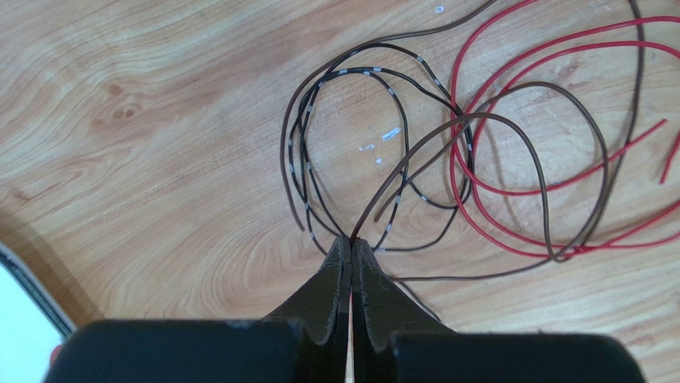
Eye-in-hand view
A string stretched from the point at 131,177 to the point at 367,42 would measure 13 centimetres.
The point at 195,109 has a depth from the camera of 18 centimetres.
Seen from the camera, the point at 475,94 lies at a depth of 17 centimetres.
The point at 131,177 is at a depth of 20 centimetres.
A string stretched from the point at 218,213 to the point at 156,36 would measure 8 centimetres.
